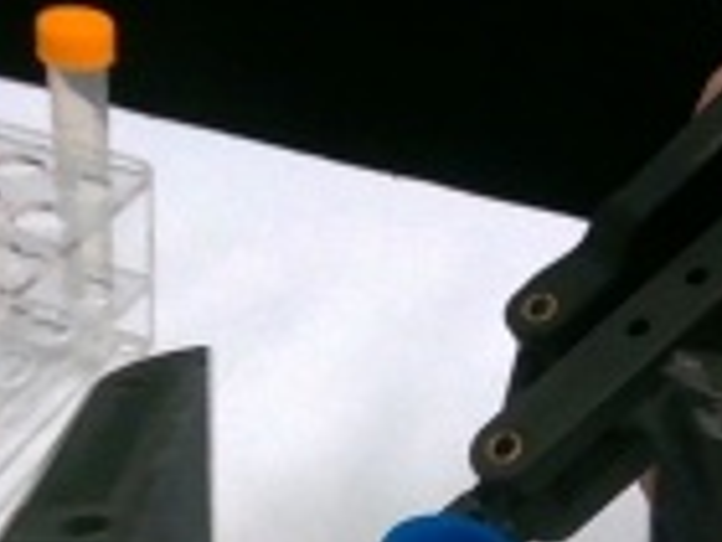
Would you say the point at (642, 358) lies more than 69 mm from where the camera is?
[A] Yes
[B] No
A
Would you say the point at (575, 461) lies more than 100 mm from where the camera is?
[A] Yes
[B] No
A
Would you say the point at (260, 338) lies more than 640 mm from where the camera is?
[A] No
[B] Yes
A
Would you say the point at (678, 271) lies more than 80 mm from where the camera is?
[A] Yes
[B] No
A
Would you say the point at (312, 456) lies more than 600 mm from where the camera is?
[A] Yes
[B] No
B
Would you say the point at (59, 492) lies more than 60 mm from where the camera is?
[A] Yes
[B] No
A
